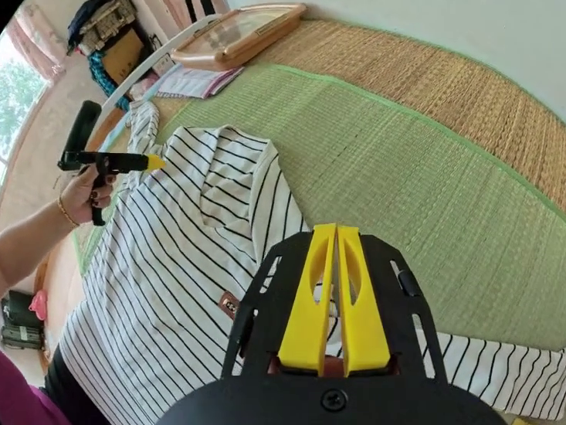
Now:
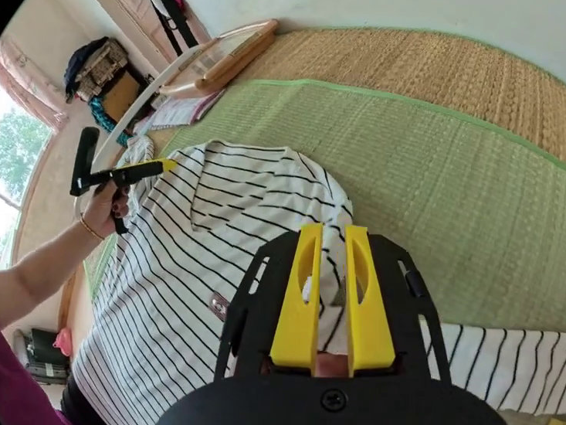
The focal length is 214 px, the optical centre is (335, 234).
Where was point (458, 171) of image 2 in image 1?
[465, 200]
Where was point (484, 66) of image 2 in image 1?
[501, 101]
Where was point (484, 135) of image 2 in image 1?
[491, 169]
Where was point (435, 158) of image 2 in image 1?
[448, 184]
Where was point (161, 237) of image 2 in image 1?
[165, 221]
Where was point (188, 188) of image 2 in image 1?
[196, 174]
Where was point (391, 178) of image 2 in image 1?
[408, 197]
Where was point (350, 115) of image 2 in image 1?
[374, 126]
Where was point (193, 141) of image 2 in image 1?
[204, 121]
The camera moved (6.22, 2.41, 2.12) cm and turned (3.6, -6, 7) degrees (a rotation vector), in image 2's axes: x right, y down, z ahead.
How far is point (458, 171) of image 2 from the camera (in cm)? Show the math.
Match in image 1: (465, 200)
Lens distortion: too large to triangulate
Depth ≈ 26.9 cm
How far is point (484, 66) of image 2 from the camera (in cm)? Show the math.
Match in image 1: (501, 101)
Lens distortion: too large to triangulate
Depth ≈ 31.1 cm
